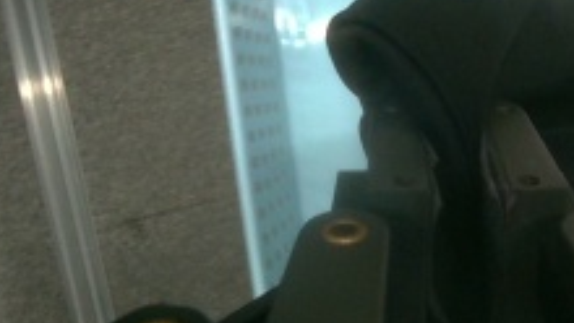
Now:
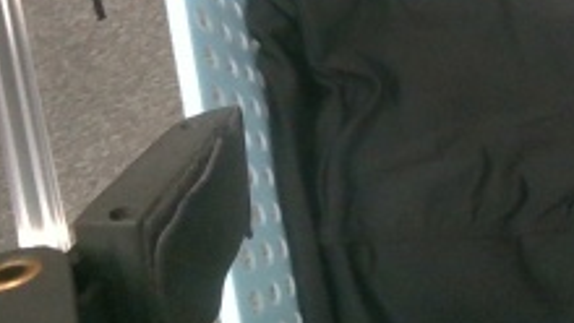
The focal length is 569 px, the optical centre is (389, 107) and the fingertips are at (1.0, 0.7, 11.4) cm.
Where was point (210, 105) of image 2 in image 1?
[230, 19]
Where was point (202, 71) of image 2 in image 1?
out of view
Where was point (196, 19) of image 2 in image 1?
out of view
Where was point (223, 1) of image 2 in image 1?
out of view
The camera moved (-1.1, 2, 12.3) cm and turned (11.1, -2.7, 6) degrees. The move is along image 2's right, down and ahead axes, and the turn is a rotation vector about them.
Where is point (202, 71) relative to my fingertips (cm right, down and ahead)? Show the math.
In image 1: out of view, so can't triangulate
Estimated depth ≈ 19.8 cm
Right of the camera = (x - centre x) * depth / focal length = (202 - 389) * 19.8 / 569 = -6.5 cm
Down from the camera = (y - centre y) * depth / focal length = (71 - 107) * 19.8 / 569 = -1.3 cm
From the fingertips = (right, down, depth) - fingertips = (-6.5, -1.3, 19.8) - (1.0, 0.7, 11.4) = (-7.5, -2.0, 8.4) cm
Is that point where the fingertips would close? no
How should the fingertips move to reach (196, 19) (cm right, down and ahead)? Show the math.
In image 1: out of view, so can't triangulate
Estimated depth ≈ 20.6 cm
Right of the camera = (x - centre x) * depth / focal length = (196 - 389) * 20.6 / 569 = -7.0 cm
Down from the camera = (y - centre y) * depth / focal length = (19 - 107) * 20.6 / 569 = -3.2 cm
From the fingertips = (right, down, depth) - fingertips = (-7.0, -3.2, 20.6) - (1.0, 0.7, 11.4) = (-8.0, -3.9, 9.2) cm
Is that point where the fingertips would close? no
